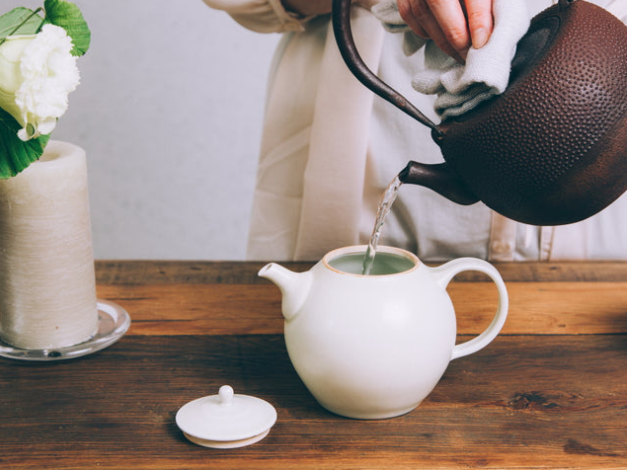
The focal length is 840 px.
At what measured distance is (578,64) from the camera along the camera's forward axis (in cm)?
64

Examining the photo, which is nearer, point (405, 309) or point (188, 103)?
point (405, 309)

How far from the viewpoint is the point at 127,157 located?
2.10m

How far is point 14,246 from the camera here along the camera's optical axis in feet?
2.68

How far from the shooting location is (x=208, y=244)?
220 centimetres

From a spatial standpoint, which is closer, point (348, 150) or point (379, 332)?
point (379, 332)

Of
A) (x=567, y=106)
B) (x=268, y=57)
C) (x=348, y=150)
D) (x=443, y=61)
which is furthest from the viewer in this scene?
(x=268, y=57)

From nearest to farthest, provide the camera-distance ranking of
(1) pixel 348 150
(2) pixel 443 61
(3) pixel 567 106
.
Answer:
(3) pixel 567 106
(2) pixel 443 61
(1) pixel 348 150

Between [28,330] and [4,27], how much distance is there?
29cm

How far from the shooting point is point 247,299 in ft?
3.26

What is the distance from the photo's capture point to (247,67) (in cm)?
204

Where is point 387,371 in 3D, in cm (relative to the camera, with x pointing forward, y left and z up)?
(69, -6, -11)

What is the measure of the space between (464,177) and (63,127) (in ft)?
5.12

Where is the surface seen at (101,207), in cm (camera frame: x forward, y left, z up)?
(214, 53, 7)

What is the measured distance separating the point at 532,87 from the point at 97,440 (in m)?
0.46

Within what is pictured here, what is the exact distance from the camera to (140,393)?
793 millimetres

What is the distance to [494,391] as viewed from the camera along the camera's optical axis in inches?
30.9

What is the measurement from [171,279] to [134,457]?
1.26 ft

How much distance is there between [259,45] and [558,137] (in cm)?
146

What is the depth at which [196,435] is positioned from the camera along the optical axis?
0.70 meters

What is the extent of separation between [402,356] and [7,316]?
409 mm

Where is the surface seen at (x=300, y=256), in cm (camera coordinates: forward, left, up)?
(121, 2, -3)

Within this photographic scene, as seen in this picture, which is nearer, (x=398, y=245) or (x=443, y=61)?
(x=443, y=61)
